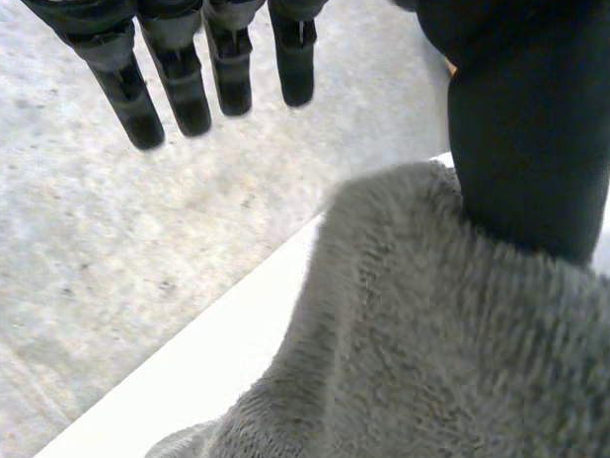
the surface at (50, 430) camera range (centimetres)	50.4
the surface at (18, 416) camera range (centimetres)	48.9
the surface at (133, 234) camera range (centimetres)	59.9
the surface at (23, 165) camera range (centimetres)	53.1
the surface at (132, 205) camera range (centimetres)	60.4
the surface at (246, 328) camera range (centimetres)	48.4
